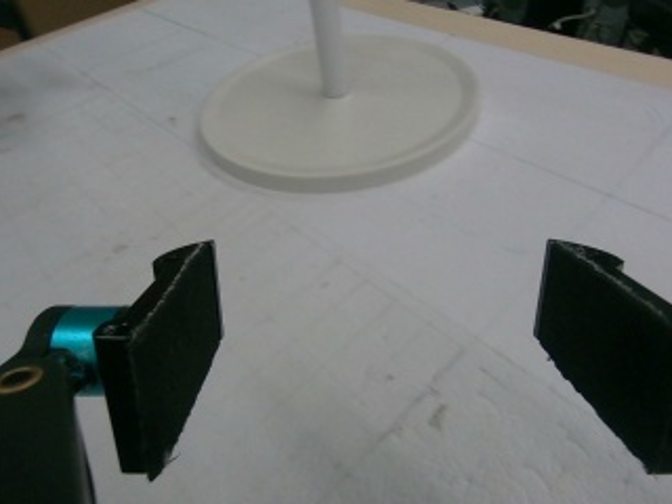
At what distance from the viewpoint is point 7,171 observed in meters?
0.34

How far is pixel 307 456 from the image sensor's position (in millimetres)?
170

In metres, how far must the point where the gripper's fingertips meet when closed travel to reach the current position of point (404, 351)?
0.09

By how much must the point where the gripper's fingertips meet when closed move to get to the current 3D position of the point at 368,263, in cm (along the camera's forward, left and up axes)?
(12.2, -0.9, 0.1)

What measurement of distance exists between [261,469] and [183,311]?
0.360 ft

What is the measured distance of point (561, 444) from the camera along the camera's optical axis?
163mm

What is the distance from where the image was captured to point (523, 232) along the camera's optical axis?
238 mm

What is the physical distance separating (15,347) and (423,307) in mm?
200

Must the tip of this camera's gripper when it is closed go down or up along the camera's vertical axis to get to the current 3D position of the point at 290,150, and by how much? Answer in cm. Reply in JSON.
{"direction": "up", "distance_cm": 7.2}

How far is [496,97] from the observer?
0.34 meters

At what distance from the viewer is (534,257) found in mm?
225

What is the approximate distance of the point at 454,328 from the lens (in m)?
0.20

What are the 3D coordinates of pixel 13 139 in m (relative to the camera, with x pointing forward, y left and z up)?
(0.377, 0.271, 0.094)

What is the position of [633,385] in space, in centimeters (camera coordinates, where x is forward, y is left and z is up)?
(7.2, -4.7, -2.1)

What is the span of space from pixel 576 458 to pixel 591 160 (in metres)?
0.18

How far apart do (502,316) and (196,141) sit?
0.820 feet

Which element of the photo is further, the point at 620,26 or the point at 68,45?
the point at 620,26

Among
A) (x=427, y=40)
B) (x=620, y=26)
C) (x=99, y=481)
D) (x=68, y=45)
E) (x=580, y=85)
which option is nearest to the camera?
(x=99, y=481)

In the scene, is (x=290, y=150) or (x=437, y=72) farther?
(x=437, y=72)

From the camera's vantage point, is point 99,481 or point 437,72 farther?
point 437,72

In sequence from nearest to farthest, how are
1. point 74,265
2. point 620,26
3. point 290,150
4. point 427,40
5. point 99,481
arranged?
point 99,481 → point 74,265 → point 290,150 → point 427,40 → point 620,26

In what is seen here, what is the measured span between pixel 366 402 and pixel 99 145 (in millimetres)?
297

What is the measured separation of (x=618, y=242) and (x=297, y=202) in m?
0.17

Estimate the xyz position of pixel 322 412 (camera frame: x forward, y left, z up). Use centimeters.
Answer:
(18.2, 0.5, -6.4)

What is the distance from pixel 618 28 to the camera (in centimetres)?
145.4

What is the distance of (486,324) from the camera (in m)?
0.20

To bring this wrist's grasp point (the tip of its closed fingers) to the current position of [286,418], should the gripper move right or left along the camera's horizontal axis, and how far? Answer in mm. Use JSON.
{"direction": "left", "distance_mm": 27}
